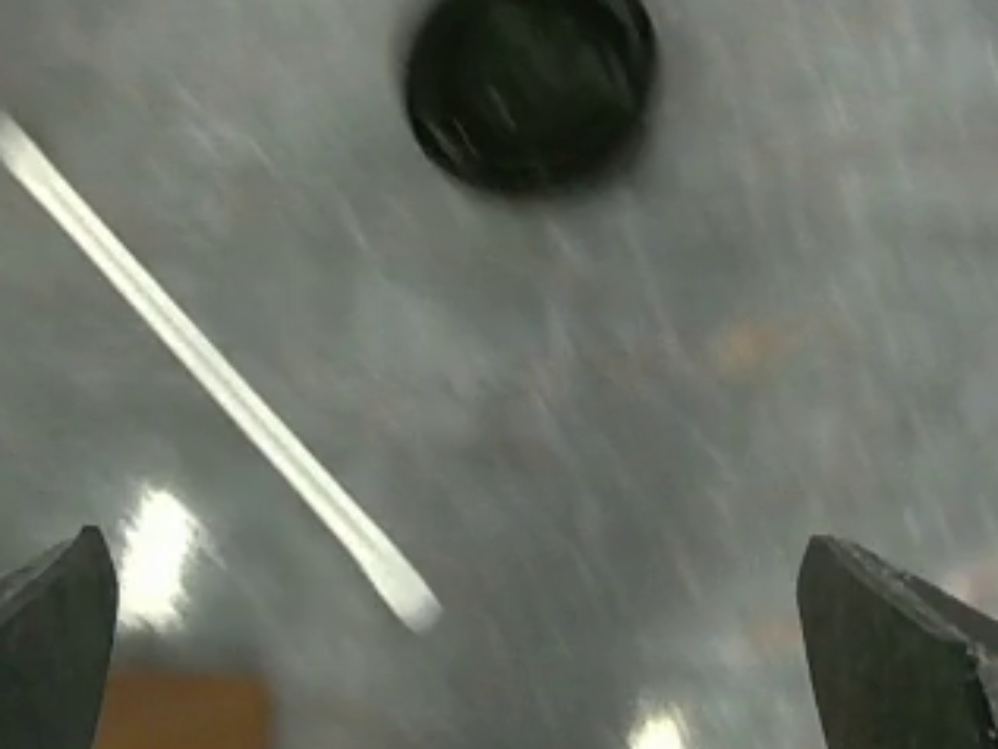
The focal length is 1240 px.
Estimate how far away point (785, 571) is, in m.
0.417
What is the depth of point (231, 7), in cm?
46.4
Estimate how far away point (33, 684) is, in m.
0.122
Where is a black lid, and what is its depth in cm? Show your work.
Position in the image: (533, 55)
Edge pixels: (404, 73), (653, 73)
Span in the image = 653 − 404 = 249 px
Actual span ≈ 8.6 cm
Distance = focal length × actual span ÷ span in the image = 1240 × 8.6 ÷ 249 = 42.8 cm
